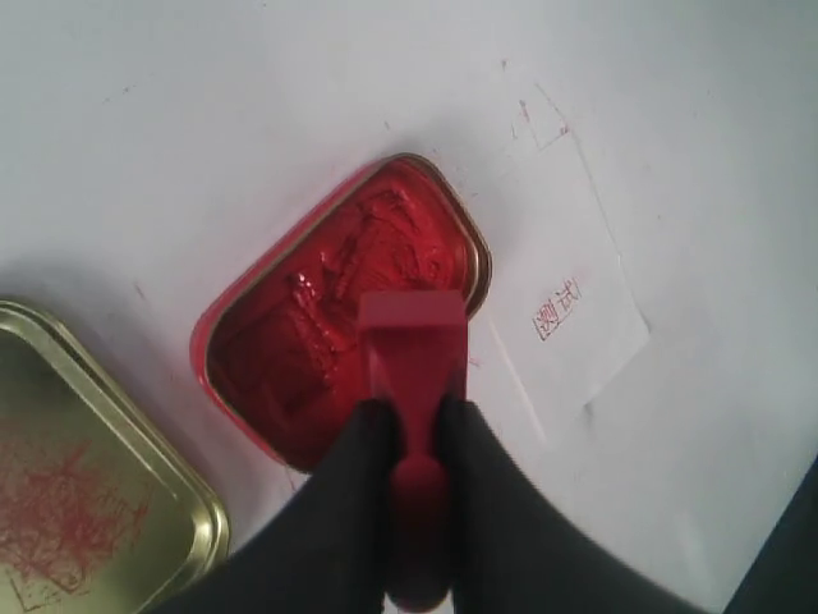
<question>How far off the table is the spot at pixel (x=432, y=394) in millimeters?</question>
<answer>About 154 millimeters.</answer>
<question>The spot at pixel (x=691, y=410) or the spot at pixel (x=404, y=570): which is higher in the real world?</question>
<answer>The spot at pixel (x=404, y=570).</answer>
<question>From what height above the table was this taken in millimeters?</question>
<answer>About 241 millimeters.</answer>
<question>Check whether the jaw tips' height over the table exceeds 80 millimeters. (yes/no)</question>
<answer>Yes.</answer>
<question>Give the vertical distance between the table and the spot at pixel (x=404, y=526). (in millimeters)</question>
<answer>About 159 millimeters.</answer>
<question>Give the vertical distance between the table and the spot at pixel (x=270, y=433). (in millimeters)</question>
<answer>About 18 millimeters.</answer>
